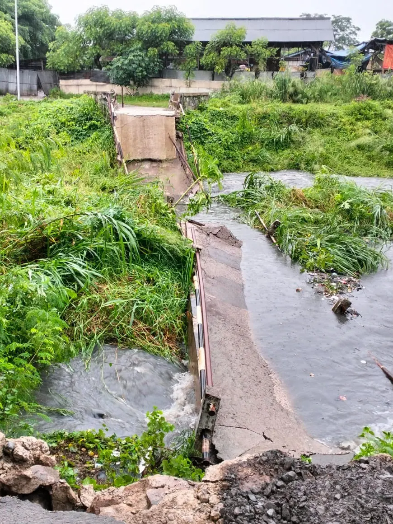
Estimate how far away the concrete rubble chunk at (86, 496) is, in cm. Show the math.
Endpoints: (87, 484), (87, 509)
Physical size ≈ 13.8 cm
Size in the image = 509 - 484 = 25 px
Focal length ≈ 530 px
Depth = focal length × physical size / size in the image = 530 × 13.8 / 25 = 292.6 cm
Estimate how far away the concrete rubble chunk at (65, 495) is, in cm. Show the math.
Endpoints: (51, 504), (81, 504)
Physical size ≈ 15.7 cm
Size in the image = 81 - 51 = 30 px
Depth = focal length × physical size / size in the image = 530 × 15.7 / 30 = 277.4 cm
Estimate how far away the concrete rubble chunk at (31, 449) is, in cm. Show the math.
Endpoints: (11, 456), (54, 456)
Physical size ≈ 25.6 cm
Size in the image = 54 - 11 = 43 px
Depth = focal length × physical size / size in the image = 530 × 25.6 / 43 = 315.5 cm
